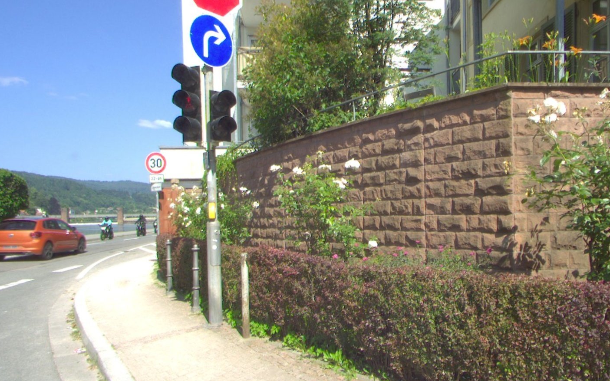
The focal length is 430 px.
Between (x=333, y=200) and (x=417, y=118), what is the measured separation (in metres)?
1.33

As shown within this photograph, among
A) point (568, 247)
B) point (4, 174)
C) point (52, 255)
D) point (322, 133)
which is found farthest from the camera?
point (4, 174)

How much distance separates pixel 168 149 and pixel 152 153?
826mm

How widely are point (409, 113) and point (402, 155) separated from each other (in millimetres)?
477

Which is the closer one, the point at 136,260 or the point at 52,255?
the point at 136,260

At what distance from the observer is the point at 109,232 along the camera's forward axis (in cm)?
3219

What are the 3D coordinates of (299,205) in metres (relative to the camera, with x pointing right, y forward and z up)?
(-0.06, 5.35, -0.19)

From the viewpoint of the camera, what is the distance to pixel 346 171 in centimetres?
588

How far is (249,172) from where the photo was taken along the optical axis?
8634mm

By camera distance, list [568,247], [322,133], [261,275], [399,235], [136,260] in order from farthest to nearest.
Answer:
[136,260], [322,133], [399,235], [261,275], [568,247]

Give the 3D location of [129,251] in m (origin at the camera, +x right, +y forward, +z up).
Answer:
(-7.55, 18.93, -2.54)

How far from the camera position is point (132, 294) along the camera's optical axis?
7458 mm

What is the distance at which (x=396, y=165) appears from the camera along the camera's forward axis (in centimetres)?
511

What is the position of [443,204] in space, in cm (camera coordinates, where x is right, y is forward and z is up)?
(153, 457, -15)

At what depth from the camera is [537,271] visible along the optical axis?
3964 mm

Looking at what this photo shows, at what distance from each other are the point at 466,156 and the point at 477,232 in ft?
2.54

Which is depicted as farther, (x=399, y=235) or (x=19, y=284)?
(x=19, y=284)

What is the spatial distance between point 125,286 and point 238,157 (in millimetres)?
3593

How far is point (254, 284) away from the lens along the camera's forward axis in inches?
187

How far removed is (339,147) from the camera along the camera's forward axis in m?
6.01

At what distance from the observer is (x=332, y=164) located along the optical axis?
615 centimetres

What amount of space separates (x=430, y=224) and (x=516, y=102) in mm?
1502

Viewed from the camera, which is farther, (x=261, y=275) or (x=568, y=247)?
(x=261, y=275)
